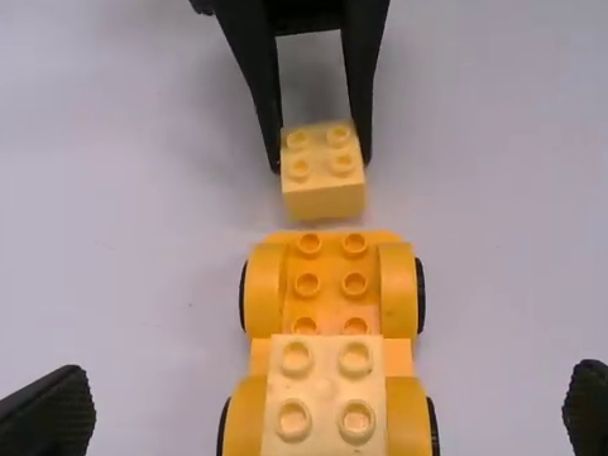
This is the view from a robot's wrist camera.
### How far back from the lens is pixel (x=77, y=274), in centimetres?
Looks like 20.5 cm.

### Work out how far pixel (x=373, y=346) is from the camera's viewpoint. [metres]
I'd estimate 0.135 m.

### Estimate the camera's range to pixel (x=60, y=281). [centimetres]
Estimated at 20.4 cm.

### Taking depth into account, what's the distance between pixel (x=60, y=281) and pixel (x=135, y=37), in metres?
The distance is about 0.166 m.

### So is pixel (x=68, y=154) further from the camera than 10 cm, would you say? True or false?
true

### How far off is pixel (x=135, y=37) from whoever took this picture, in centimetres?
29.8 cm or so.

